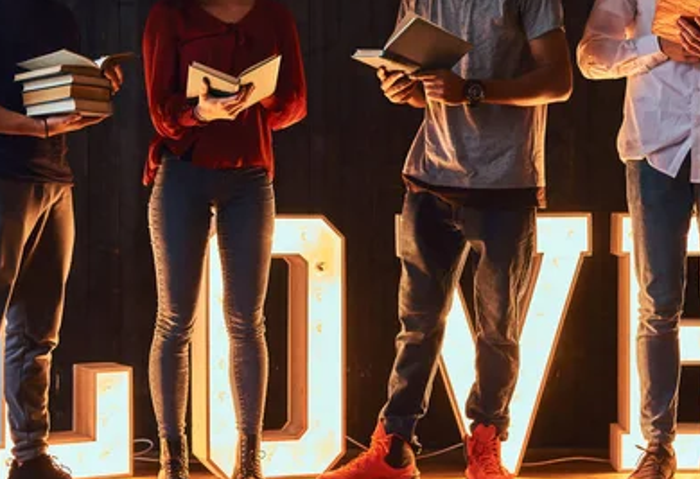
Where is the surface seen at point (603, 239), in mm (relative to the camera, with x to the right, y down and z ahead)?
(821, 0, 4256)

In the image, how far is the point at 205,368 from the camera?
12.0 feet

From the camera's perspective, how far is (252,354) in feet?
11.3

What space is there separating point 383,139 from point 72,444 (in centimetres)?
134

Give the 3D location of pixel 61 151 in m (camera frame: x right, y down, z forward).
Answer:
(-0.75, -0.23, 3.41)

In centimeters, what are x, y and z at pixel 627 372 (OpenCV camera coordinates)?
(81, 39, 386)

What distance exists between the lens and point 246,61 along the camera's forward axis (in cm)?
337

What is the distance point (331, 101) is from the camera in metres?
4.17

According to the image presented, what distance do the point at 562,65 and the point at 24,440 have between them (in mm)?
1740

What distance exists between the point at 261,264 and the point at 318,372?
455 millimetres

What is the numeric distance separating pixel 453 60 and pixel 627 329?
108 centimetres

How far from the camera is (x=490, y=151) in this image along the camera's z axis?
3416 millimetres

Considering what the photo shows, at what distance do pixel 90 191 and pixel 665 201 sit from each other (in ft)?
5.88

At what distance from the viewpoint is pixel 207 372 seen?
3.65m

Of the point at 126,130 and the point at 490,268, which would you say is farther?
the point at 126,130

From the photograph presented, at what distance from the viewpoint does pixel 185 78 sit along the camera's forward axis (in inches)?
133

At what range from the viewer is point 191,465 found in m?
4.01

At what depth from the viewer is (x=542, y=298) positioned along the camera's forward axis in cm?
381

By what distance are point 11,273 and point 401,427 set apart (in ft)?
3.72
